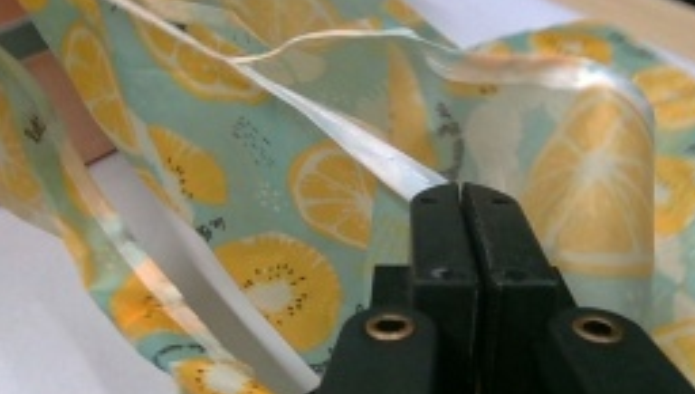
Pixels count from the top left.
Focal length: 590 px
- the point at (441, 210) distance to camera: 0.10 m
- straight-line distance the point at (55, 286) to the point at (441, 210): 0.23 m
- the point at (55, 286) depth: 0.28 m
- the point at (460, 12) observed depth: 0.41 m
- viewer distance to the point at (123, 384): 0.24 m
- the point at (42, 243) depth (from camera): 0.29 m
